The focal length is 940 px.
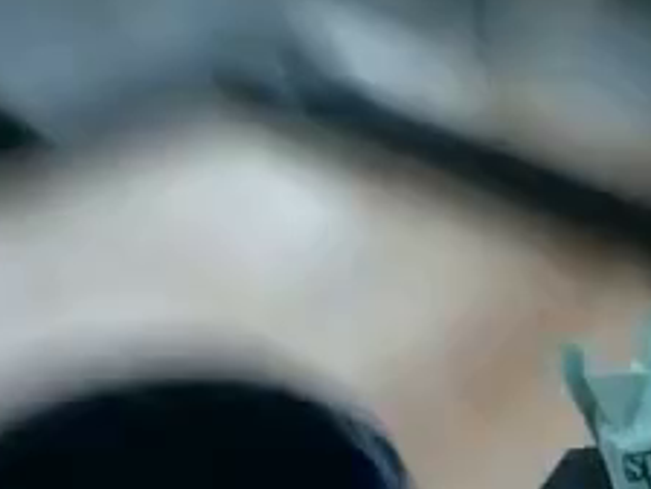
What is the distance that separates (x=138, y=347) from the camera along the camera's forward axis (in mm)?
382

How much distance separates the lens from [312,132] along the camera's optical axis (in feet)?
1.843

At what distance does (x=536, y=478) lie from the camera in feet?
1.083

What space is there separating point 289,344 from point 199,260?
0.230ft

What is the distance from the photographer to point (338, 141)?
1.819 ft

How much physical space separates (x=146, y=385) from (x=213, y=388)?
0.051ft

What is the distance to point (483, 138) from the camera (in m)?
0.538

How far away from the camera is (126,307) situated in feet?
1.327

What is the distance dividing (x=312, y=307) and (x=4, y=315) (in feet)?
0.381

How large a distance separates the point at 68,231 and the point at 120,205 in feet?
0.105

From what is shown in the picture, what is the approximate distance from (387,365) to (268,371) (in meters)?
0.047

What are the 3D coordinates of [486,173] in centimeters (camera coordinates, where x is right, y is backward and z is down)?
(8.9, -51.8, -3.9)

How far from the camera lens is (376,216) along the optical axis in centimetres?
48.6

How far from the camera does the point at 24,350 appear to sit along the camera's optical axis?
1.236 ft

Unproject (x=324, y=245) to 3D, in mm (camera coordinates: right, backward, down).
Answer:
(1, -457, 1)

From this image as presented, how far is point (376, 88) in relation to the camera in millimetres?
579

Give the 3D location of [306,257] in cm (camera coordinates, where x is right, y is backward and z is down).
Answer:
(-0.7, -44.8, 0.6)

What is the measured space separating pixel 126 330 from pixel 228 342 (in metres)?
0.038
